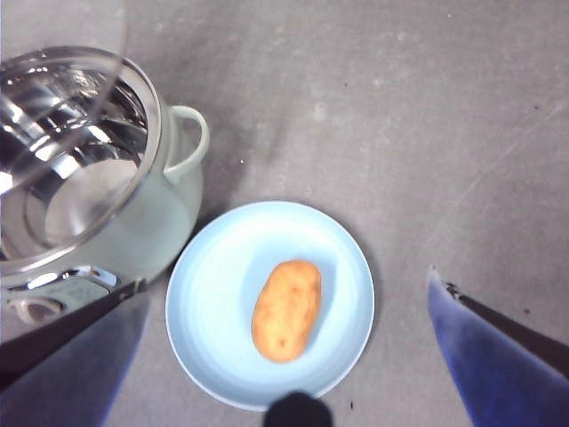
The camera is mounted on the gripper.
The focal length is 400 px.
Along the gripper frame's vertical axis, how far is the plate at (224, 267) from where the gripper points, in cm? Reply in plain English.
You'd move 13.4 centimetres down.
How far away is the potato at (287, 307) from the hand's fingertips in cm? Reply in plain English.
That's about 22.1 centimetres.
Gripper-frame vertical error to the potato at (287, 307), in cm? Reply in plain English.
Move the gripper 13.0 centimetres down.
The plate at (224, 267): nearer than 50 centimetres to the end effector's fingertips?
yes
